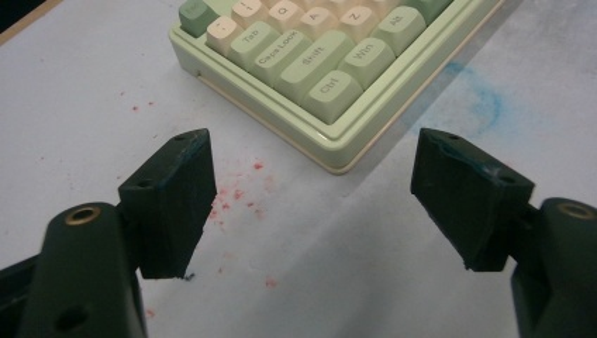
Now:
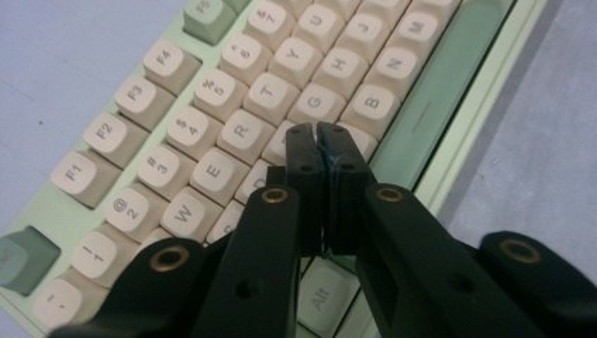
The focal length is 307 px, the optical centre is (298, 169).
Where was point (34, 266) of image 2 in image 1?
[207, 17]
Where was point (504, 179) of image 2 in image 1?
out of view
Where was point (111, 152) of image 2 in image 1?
out of view
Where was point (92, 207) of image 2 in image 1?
out of view
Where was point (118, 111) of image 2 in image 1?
out of view
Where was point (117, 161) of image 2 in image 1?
out of view
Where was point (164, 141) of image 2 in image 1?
out of view
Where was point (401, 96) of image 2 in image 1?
out of view
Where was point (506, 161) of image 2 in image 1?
out of view
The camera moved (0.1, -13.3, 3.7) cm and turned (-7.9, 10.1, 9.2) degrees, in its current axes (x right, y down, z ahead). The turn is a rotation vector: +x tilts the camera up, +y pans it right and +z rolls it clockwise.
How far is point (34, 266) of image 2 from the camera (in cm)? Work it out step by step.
Match in image 1: (207, 17)
Lens distortion: small
Corrected for the turn = (207, 17) rotated by (7.9, -10.1, -9.2) degrees = (101, -31)
Shift in y = -31 - 266 = -297 px
Pixels from centre = -31 - 169 = -200 px
Depth = (focal length * move down - pixels from centre * move ahead) / shift = (307 * (-13.3) - (-200) * 3.7) / (-297) = (-4083.1 - (-740)) / (-297) = -3343.1 / (-297) = 11.3 cm
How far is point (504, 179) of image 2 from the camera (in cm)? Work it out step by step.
Match in image 1: out of view, so can't triangulate
Estimated depth: about 12.6 cm
